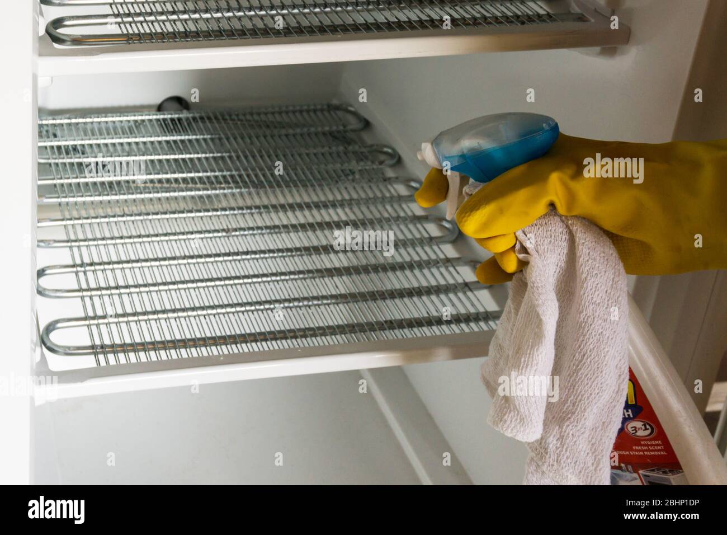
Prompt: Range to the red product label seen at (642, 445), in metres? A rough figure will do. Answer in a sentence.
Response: The distance between the lens and the red product label seen at (642, 445) is 0.95 m.

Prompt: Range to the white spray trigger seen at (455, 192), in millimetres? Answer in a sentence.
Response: Relative to the camera, the white spray trigger seen at (455, 192) sits at a depth of 949 mm.

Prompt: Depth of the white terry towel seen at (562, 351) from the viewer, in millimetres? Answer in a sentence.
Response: From the lens, the white terry towel seen at (562, 351) is about 926 mm away.

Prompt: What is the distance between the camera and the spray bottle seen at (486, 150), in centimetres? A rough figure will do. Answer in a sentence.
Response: From the lens, the spray bottle seen at (486, 150) is about 90 cm away.

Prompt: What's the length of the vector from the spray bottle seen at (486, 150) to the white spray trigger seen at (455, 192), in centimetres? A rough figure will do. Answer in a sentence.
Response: Between the spray bottle seen at (486, 150) and the white spray trigger seen at (455, 192), the distance is 6 cm.

